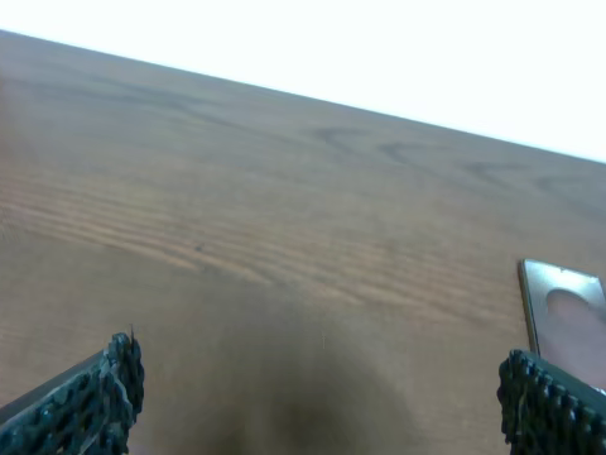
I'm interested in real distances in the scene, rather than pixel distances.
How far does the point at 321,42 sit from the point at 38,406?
0.547 metres

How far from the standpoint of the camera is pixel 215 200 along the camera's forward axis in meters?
0.399

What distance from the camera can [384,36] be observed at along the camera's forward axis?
52.0 cm

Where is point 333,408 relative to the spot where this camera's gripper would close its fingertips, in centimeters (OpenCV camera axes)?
(1.5, 8.3, 16.9)

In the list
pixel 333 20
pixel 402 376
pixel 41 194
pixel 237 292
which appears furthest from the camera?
pixel 333 20

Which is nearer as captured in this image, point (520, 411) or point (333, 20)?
point (520, 411)

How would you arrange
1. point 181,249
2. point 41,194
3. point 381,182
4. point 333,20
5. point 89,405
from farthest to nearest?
1. point 333,20
2. point 381,182
3. point 41,194
4. point 181,249
5. point 89,405

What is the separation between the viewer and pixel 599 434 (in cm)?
6.8

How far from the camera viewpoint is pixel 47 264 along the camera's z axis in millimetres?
320

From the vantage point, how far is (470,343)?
31.4cm

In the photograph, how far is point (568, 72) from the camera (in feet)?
1.666

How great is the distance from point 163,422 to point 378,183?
1.028 feet

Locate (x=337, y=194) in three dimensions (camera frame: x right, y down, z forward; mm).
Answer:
(37, -35, 434)

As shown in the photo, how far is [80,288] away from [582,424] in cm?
31.8

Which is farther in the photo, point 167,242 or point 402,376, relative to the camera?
point 167,242

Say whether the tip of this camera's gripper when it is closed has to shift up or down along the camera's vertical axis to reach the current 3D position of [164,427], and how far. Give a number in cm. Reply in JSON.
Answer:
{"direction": "down", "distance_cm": 8.4}

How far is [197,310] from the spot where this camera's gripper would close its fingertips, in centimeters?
22.8

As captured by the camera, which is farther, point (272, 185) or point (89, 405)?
point (272, 185)

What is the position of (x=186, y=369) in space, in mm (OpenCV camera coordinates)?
(-76, 93, 272)

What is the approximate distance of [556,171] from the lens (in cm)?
53.5

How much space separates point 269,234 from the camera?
0.374 meters

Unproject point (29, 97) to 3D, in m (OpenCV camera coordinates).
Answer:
(-0.315, -0.150, 0.490)

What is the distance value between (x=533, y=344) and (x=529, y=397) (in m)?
0.267

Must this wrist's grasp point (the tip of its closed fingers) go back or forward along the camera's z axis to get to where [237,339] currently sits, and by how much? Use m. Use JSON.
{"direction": "forward", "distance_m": 0.197}

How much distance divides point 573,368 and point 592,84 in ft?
1.321

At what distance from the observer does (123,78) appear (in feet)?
1.824

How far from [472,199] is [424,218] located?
81 millimetres
